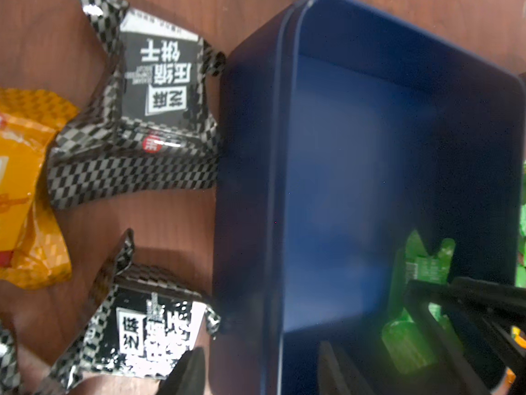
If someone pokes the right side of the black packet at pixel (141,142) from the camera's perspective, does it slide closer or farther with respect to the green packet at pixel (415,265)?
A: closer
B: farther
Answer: B
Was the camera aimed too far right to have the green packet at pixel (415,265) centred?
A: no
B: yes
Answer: A
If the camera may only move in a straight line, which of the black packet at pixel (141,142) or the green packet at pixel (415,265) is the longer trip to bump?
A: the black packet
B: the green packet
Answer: B
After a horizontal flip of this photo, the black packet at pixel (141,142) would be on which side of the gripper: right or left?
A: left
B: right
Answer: B
